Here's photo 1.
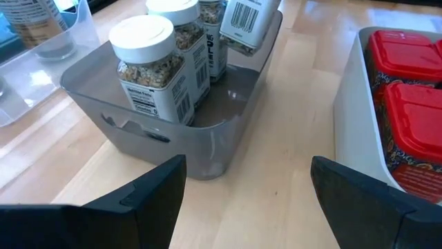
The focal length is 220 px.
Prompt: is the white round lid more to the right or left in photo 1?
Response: left

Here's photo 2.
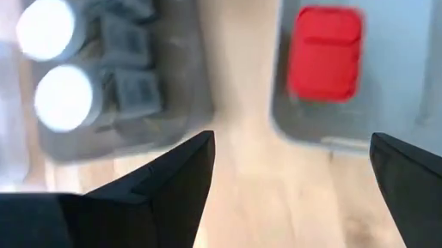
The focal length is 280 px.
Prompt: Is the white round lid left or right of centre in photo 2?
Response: left

